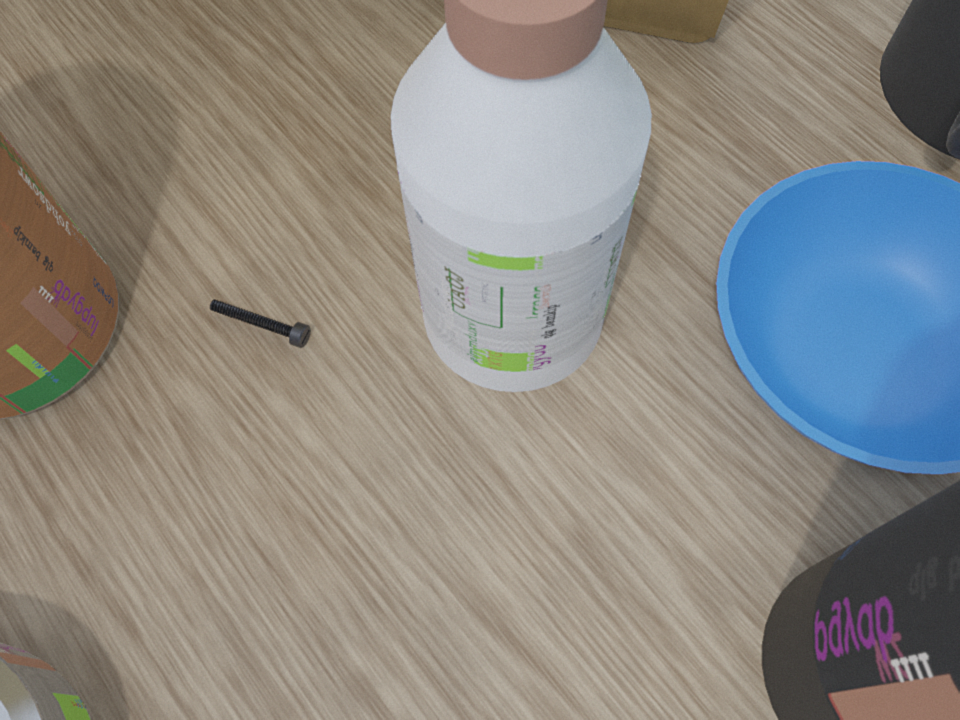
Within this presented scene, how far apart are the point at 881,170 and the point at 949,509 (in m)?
0.14

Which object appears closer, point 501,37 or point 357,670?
point 501,37

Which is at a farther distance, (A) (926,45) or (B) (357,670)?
(A) (926,45)

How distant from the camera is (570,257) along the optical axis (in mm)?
189

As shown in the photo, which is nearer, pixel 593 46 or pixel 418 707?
pixel 593 46

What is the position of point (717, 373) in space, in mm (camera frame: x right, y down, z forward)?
(72, 4, 256)

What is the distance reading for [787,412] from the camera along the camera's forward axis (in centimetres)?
21.9

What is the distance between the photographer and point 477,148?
16.6 cm

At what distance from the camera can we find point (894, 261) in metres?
0.26

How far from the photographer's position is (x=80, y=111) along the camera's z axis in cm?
30.3

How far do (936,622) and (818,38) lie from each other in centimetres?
24.5

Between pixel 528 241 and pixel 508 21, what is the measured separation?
0.160 feet

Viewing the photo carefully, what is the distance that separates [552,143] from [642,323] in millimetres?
110

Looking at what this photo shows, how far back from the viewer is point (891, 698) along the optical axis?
152 mm

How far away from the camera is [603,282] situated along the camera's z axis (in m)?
0.21

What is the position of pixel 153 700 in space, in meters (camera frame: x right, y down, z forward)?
(-0.085, 0.089, 0.220)

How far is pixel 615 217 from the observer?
0.19 m
